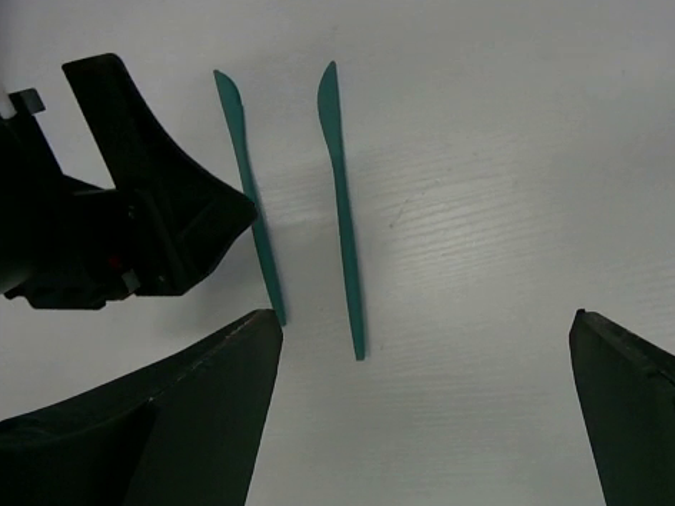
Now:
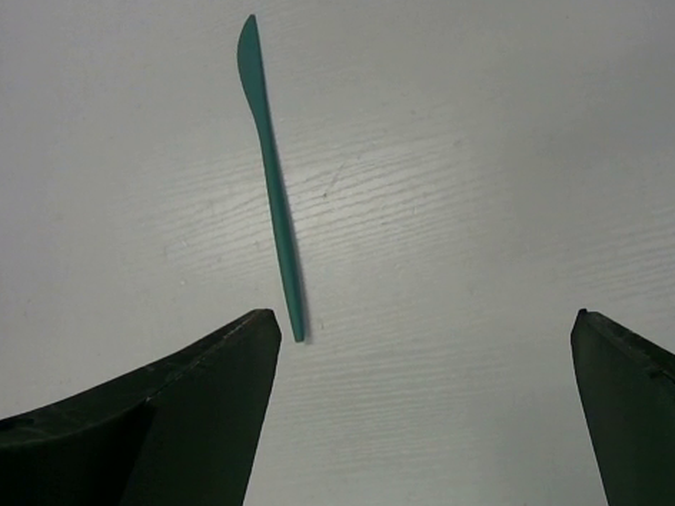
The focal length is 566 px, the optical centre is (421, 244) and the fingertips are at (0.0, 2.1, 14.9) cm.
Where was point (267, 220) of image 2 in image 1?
[337, 247]
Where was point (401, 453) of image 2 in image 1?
[449, 472]
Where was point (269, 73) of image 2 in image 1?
[345, 113]
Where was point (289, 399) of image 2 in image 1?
[345, 414]
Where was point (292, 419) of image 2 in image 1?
[347, 434]
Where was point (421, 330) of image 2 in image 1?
[474, 356]
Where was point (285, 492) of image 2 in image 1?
[337, 502]
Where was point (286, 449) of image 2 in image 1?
[340, 461]
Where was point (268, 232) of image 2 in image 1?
[337, 258]
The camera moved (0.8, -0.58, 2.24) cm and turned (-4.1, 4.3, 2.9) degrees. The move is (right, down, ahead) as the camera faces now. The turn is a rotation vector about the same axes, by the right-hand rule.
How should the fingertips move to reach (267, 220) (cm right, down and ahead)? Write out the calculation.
Same point in image 1: (337, 247)
Lens distortion: small
Corrected for the turn = (337, 247) rotated by (4.1, -4.3, -2.9) degrees = (292, 212)
Shift in x = 292 - 267 = 25 px
Pixels from centre = 292 - 421 = -129 px
Depth = (focal length * move right - pixels from centre * move ahead) / shift = (566 * 0.8 - (-129) * 2.24) / 25 = (452.8 - (-288.96)) / 25 = 741.76 / 25 = 29.7 cm
Right of the camera = (x - centre x) * depth / focal length = (267 - 421) * 29.7 / 566 = -8.1 cm
Down from the camera = (y - centre y) * depth / focal length = (220 - 244) * 29.7 / 566 = -1.3 cm
Offset = (right, down, depth) - fingertips = (-8.1, -1.3, 29.7) - (0.0, 2.1, 14.9) = (-8.1, -3.4, 14.8) cm
Between the fingers? no
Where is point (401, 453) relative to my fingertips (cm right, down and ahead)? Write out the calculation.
Same point in image 1: (449, 472)
Lens distortion: small
Corrected for the turn = (449, 472) rotated by (4.1, -4.3, -2.9) degrees = (417, 425)
Shift in y = 425 - 453 = -28 px
Pixels from centre = 425 - 244 = 181 px
Depth = (focal length * move down - pixels from centre * move ahead) / shift = (566 * (-0.58) - 181 * 2.24) / (-28) = (-328.28 - 405.44) / (-28) = -733.72 / (-28) = 26.2 cm
Right of the camera = (x - centre x) * depth / focal length = (401 - 421) * 26.2 / 566 = -0.9 cm
Down from the camera = (y - centre y) * depth / focal length = (453 - 244) * 26.2 / 566 = 9.7 cm
Offset = (right, down, depth) - fingertips = (-0.9, 9.7, 26.2) - (0.0, 2.1, 14.9) = (-0.9, 7.6, 11.3) cm
Between the fingers? no
